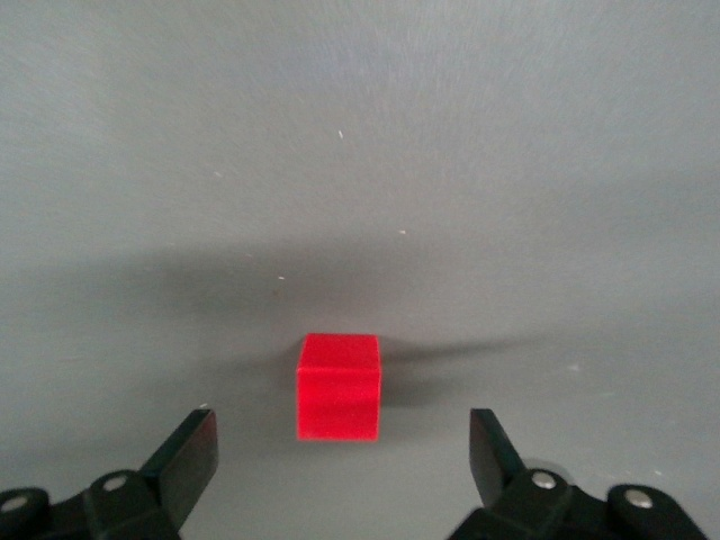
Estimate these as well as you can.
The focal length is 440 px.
Query: Sanity check: how long is the red cube really?
Result: Somewhere around 4.8 cm.
Query: how wide would u say the red cube is
Result: 3.3 cm wide.
Query: From where this photo was taken, how far away is the red cube?
Result: 17.5 cm from the camera.
